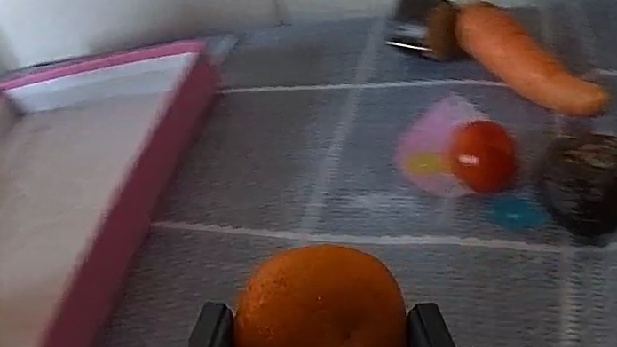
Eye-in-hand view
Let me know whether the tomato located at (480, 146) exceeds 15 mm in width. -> Yep.
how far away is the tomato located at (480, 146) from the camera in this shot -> I'd estimate 0.204 m.
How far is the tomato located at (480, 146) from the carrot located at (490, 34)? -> Around 0.082 m, point to point.
